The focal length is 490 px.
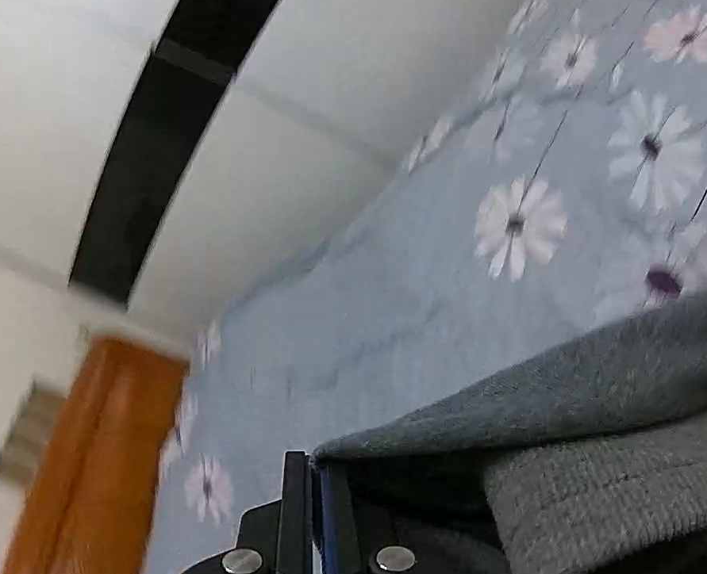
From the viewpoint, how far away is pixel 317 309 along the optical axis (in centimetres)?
111.9

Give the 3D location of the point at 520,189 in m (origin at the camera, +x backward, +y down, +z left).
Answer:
(-0.758, -0.162, -0.274)

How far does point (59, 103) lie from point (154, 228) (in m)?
0.584

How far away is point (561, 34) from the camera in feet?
2.673

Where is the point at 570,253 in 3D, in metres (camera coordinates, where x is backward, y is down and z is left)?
(-0.602, -0.049, -0.288)

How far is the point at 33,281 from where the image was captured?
1.760 metres

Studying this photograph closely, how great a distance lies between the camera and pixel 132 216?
162.3 centimetres

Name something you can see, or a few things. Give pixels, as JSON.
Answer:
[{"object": "grey garment", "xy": [665, 396]}]

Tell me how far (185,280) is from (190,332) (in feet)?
0.856

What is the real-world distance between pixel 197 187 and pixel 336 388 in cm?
93.3

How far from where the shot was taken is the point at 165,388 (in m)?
1.504

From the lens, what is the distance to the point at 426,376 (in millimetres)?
772

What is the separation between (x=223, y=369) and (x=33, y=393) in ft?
2.761

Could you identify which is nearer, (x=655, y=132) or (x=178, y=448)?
(x=655, y=132)

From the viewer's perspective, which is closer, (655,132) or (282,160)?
(655,132)

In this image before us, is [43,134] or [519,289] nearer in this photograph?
[519,289]

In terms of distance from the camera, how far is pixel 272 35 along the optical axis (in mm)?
1242

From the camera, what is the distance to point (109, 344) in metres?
1.560
